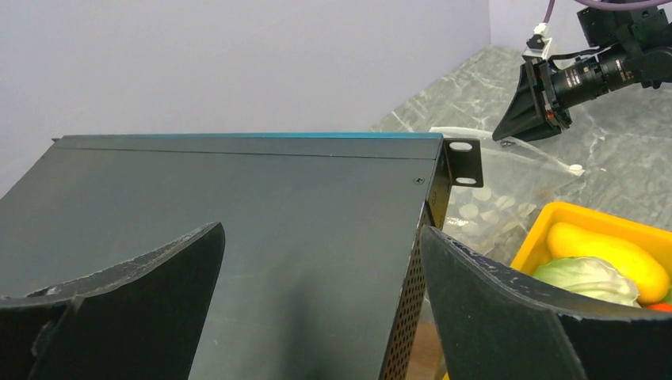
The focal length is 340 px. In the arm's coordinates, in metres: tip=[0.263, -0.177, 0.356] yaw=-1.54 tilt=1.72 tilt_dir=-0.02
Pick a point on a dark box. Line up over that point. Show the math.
Dark box: at (238, 199)
Going straight down, the gripper lands at: (338, 263)
Gap right in the picture ≈ -0.065 m
Gap up in the picture ≈ 0.060 m
Picture right, in the arm's axes = (cos(yaw), sin(yaw)) = (cos(-1.54), sin(-1.54)) = (0.031, -1.000)
Picture up, in the arm's axes = (-sin(yaw), cos(yaw)) = (1.000, 0.031)
Move = gap right · picture right + gap up · picture up = -0.065 · (0.031, -1.000) + 0.060 · (1.000, 0.031) = (0.058, 0.067) m
Goal = tip + move = (0.263, -0.177) + (0.058, 0.067) = (0.321, -0.110) m
Distance to move = √(0.058² + 0.067²) = 0.089 m
Lined up before moving (within 0.02 m)? 0.089 ≥ 0.02, so no
